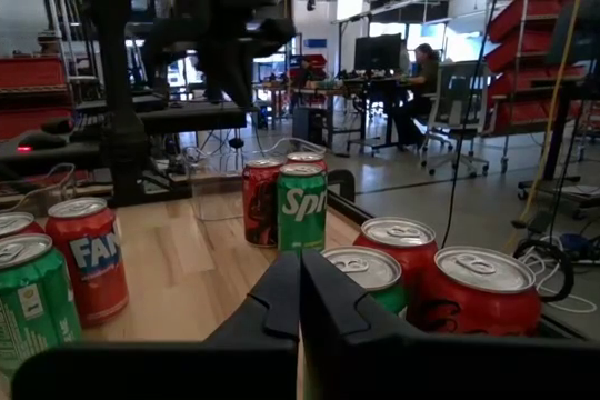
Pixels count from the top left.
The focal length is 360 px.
From the wrist camera's view, on which side of the gripper, right or left, could another object sit while sharing the red can @ 81,217's side?
left

If this image had been mistakenly mirrored left-to-right, on which side of the red can @ 81,217 would the green can @ 301,178 appear, left or right?
left

